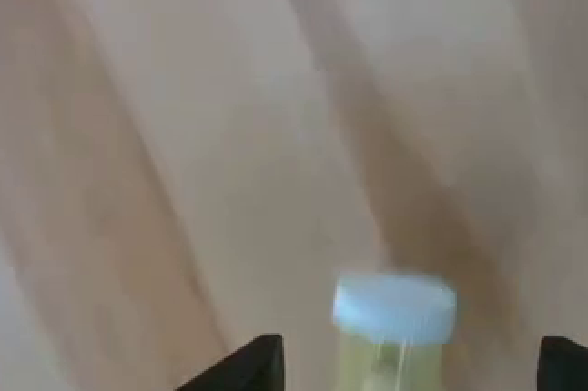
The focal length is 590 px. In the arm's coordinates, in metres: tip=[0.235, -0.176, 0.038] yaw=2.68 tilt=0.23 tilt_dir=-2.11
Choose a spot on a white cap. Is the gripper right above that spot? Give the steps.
White cap: pixel (395, 308)
Going straight down, the gripper lands at: (403, 329)
Error right in the picture: about -0.001 m
Error up in the picture: about 0.005 m
Picture right, in the arm's axes = (cos(yaw), sin(yaw)) = (cos(2.68), sin(2.68)) = (-0.895, 0.445)
Picture up, in the arm's axes = (-sin(yaw), cos(yaw)) = (-0.445, -0.895)
Move = error right * picture right + error up * picture up = -0.001 * (-0.895, 0.445) + 0.005 * (-0.445, -0.895) = (-0.001, -0.005) m
Target = tip + move = (0.235, -0.176) + (-0.001, -0.005) = (0.234, -0.181) m
Distance to move = sqrt((-0.001)^2 + (-0.005)^2) = 0.005 m
Lined up (within 0.02 m)? 0.005 < 0.02, so yes
